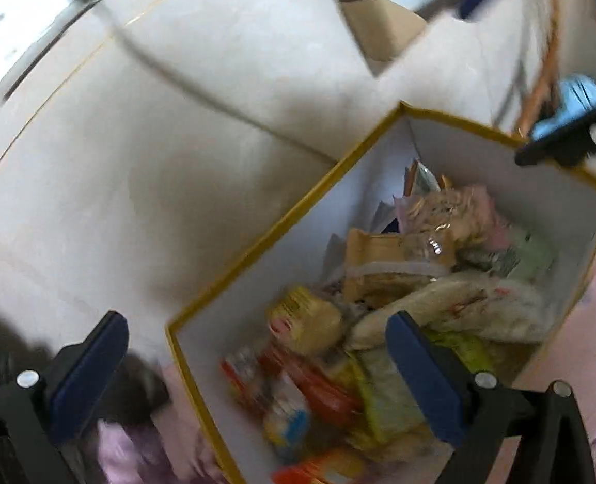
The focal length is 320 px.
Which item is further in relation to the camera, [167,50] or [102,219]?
[102,219]

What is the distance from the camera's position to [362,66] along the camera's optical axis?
0.360 metres

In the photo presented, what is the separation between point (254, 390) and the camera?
257 mm

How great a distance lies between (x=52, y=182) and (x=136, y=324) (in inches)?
8.53

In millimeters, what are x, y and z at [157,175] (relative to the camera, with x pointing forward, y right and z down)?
(295, -141, -68)

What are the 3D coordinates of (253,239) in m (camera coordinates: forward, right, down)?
(0.402, -0.057, -0.003)

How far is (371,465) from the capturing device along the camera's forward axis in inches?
8.16

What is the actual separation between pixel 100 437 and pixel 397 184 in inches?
21.55

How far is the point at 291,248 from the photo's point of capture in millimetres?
299

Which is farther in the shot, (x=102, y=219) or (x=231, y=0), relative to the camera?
(x=102, y=219)

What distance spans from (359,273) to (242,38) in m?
0.252

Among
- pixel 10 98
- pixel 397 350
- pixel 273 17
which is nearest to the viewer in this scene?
pixel 397 350

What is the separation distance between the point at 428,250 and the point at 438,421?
188 mm

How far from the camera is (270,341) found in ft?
0.956

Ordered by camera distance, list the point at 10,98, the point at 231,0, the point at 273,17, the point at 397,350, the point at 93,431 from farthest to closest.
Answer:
the point at 93,431 > the point at 273,17 > the point at 231,0 > the point at 10,98 > the point at 397,350

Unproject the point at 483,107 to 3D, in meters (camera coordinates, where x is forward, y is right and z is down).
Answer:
(0.566, 0.419, -0.281)

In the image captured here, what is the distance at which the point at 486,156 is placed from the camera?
0.247 meters

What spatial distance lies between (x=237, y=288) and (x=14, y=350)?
1.110 ft

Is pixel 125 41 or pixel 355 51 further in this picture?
pixel 355 51

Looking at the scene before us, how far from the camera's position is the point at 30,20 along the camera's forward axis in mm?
145

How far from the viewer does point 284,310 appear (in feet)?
0.928

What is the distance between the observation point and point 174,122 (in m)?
0.278

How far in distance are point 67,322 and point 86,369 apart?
0.333 meters
